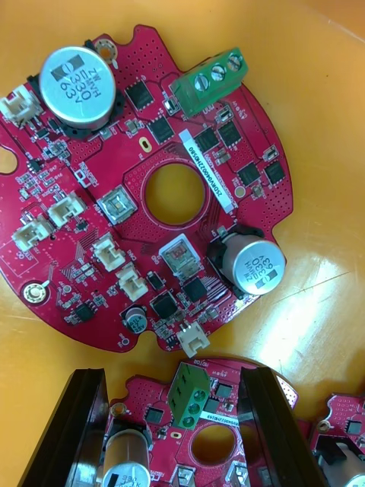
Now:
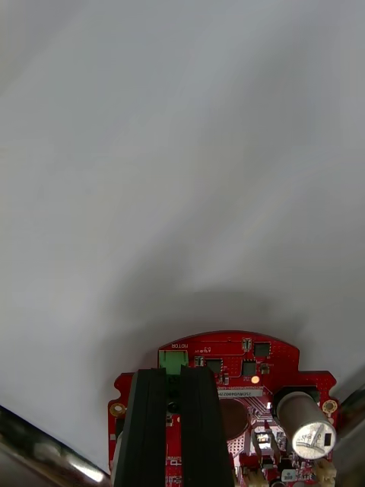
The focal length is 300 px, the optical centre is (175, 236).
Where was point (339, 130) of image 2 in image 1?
out of view
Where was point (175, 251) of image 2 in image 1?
out of view
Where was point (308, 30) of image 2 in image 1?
out of view
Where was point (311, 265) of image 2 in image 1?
out of view
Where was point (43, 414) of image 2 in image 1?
out of view
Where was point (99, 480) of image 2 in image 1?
out of view
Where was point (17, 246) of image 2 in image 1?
out of view
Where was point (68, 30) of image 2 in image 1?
out of view
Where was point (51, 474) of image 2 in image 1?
out of view
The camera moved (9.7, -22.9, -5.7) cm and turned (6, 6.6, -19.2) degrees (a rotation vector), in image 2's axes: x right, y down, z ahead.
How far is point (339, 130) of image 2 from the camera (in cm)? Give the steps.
Same point in image 1: out of view, so can't triangulate
Estimated depth ≈ 11.3 cm
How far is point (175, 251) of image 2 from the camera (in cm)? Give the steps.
Same point in image 1: out of view, so can't triangulate
Estimated depth ≈ 11.6 cm
